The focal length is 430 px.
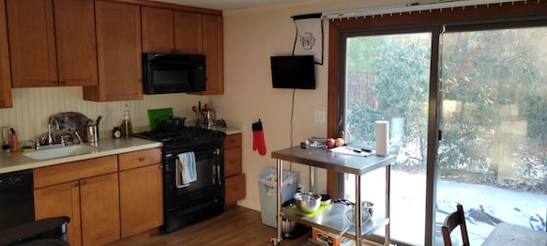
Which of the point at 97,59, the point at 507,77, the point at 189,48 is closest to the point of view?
the point at 507,77

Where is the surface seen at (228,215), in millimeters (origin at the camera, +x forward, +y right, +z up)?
(4330, -457, -938)

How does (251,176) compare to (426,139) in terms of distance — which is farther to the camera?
(251,176)

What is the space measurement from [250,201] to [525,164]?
2.64m

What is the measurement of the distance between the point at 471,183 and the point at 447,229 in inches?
57.9

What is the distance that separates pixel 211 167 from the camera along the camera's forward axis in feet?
13.7

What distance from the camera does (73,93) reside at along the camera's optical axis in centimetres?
378

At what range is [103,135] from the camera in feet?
13.2

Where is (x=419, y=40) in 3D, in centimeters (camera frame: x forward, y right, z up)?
(323, 111, 62)

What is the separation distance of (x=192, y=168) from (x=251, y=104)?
0.92m

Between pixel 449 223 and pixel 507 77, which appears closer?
pixel 449 223

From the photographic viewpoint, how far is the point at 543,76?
2.74 meters

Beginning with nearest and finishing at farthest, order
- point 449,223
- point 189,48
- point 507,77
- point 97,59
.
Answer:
point 449,223, point 507,77, point 97,59, point 189,48

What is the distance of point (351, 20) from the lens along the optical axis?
3.52 m

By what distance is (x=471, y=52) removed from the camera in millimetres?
3014

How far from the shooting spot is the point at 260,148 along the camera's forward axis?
13.6ft

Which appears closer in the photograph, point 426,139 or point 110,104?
point 426,139

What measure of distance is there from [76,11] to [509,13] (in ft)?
10.5

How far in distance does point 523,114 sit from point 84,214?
10.7ft

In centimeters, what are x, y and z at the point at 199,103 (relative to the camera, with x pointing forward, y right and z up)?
(478, -83, 22)

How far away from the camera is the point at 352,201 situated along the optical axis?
3.70 metres

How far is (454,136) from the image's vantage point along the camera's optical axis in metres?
3.14

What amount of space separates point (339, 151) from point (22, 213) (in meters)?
2.33
